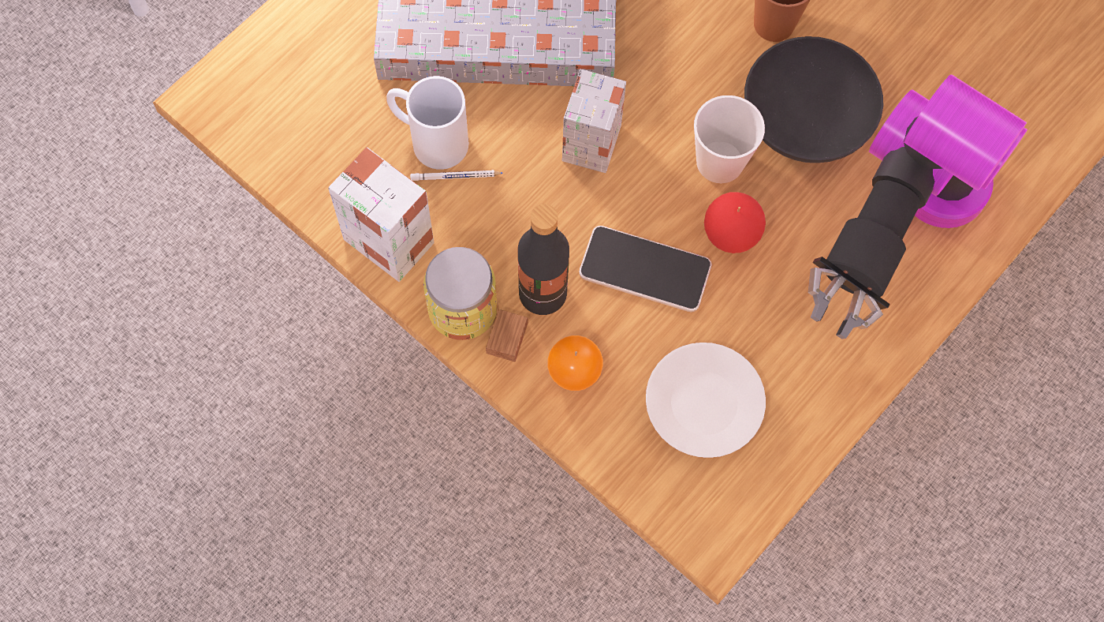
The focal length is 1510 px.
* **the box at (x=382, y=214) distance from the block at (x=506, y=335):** 0.22 m
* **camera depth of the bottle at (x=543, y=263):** 1.72 m
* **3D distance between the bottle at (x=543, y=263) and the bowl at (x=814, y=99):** 0.48 m
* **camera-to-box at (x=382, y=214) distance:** 1.74 m
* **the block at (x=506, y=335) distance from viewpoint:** 1.83 m
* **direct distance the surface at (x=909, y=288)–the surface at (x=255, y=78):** 0.88 m
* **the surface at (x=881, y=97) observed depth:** 1.91 m
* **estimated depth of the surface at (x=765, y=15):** 1.94 m
